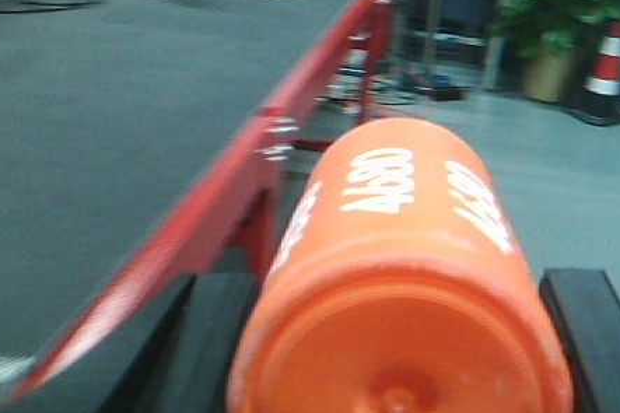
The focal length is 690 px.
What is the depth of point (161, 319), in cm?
9.4
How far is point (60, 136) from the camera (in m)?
0.92
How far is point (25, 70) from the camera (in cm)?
123.8
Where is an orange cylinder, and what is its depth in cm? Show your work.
Position in the image: (400, 360)
Edges: (259, 301), (539, 301)
Apparent size = 539 - 259 = 280 px
Actual size ≈ 3.7 cm
Distance = focal length · actual size / apparent size = 690 · 3.7 / 280 = 9.1 cm
